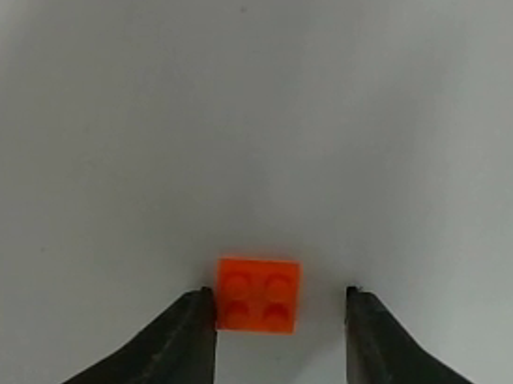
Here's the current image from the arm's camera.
Prompt: Measure the width of the small orange square located at (x=255, y=289) from the image. Report lengths in cm.
Response: 1.6 cm.

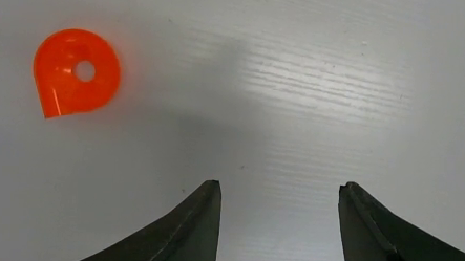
Prompt: Measure the width of the round orange plastic dish located at (x=65, y=94) from the image. Report lengths in cm.
Response: 4.6 cm.

